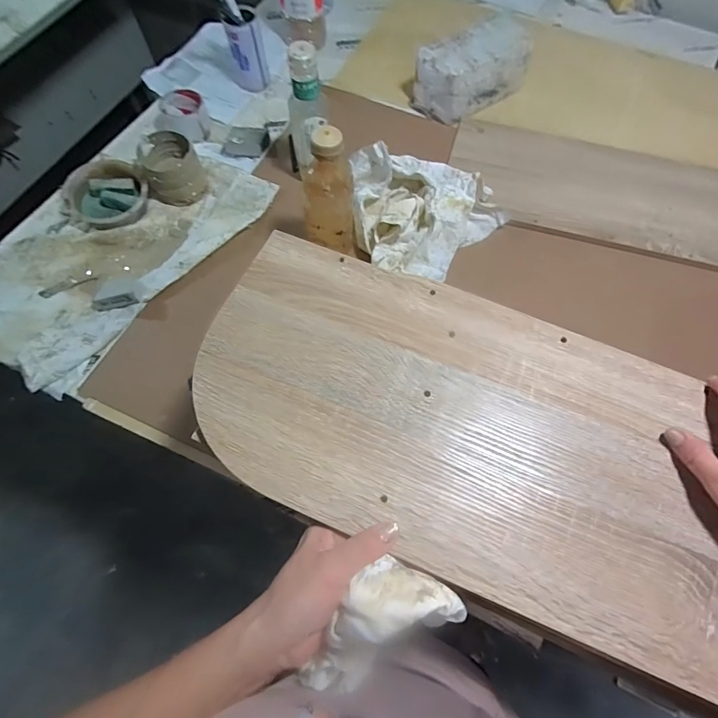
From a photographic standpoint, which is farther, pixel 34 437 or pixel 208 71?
pixel 34 437

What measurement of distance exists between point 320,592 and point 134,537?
56.51 inches

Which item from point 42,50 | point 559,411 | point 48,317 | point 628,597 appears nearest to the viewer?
point 628,597

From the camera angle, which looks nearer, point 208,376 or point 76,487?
point 208,376

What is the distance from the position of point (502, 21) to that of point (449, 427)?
86.9 cm

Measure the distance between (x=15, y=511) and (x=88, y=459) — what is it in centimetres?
29.0

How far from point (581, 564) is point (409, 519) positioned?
0.430 feet

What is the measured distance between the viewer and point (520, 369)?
1.196 feet

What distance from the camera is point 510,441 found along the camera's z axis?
1.115 ft

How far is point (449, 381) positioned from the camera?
0.364m

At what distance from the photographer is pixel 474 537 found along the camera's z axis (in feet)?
1.001

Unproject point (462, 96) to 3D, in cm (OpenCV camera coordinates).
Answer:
(19.3, -48.3, 80.6)

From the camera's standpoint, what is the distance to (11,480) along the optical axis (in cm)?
151.5

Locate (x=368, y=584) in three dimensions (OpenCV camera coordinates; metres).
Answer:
(0.007, 0.161, 0.292)

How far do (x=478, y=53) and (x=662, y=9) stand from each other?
63.2 centimetres

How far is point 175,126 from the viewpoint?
82.9 centimetres

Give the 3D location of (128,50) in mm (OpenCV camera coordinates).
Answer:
(-849, -1134, 1682)

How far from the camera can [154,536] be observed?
57.16 inches

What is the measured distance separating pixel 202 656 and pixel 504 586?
21.4 cm

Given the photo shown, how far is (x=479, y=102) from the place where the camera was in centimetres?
84.9

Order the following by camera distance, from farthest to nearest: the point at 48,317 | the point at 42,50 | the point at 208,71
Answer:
the point at 42,50, the point at 208,71, the point at 48,317

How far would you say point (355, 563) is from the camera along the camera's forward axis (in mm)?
290

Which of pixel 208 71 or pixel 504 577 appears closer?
pixel 504 577
